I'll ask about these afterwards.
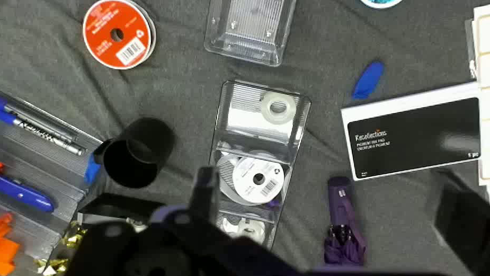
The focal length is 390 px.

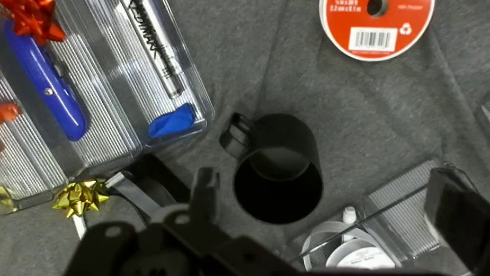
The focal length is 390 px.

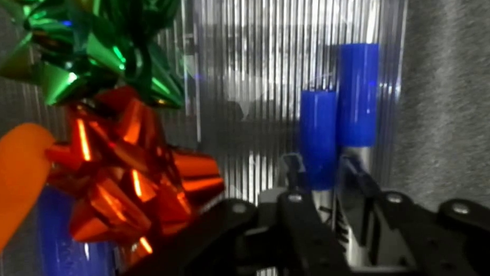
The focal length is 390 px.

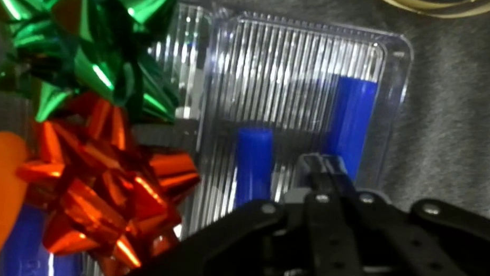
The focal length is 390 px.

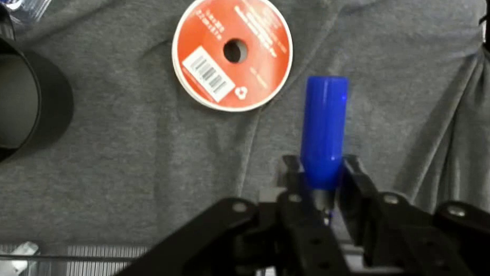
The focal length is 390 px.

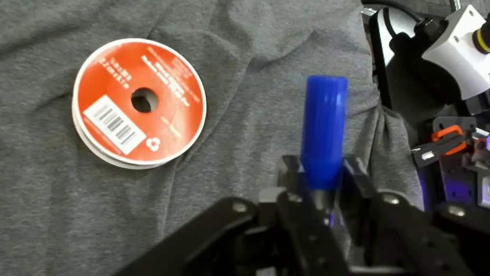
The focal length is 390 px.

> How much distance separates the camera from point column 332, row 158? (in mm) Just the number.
161
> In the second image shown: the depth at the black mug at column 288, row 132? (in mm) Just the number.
388
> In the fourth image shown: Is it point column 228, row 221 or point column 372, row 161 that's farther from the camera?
point column 372, row 161
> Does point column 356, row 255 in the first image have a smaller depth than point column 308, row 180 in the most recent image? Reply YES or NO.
NO
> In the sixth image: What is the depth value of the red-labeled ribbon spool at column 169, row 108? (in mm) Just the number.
308
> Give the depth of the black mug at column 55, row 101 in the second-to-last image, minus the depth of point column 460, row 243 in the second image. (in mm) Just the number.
132
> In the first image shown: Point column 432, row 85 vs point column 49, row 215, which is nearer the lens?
point column 432, row 85
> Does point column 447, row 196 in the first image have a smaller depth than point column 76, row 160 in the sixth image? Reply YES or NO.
YES
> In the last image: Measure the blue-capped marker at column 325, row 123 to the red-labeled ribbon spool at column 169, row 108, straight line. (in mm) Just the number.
175
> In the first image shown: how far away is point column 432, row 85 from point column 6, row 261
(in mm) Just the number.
746
